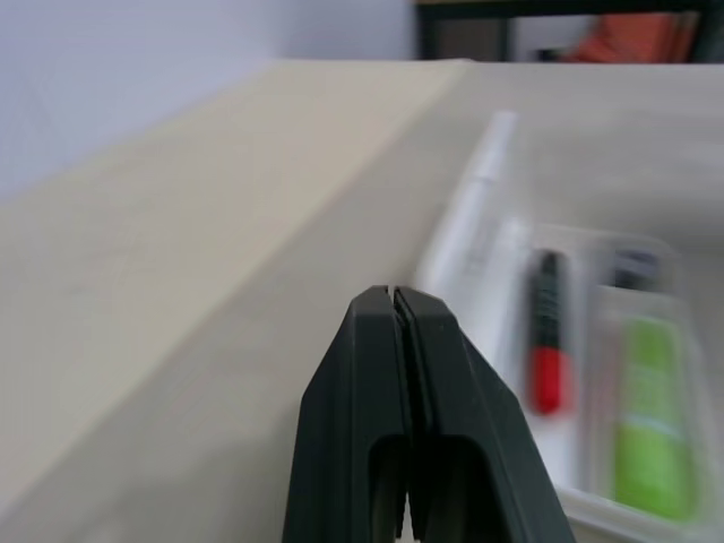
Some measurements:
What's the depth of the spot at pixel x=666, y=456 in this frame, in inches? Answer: About 7 inches from the camera.
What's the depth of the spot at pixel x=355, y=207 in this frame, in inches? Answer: About 15 inches from the camera.
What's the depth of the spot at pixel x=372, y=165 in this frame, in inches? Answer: About 18 inches from the camera.
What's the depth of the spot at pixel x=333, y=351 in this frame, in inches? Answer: About 3 inches from the camera.
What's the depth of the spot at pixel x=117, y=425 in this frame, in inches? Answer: About 9 inches from the camera.
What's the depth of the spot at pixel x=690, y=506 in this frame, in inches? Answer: About 7 inches from the camera.
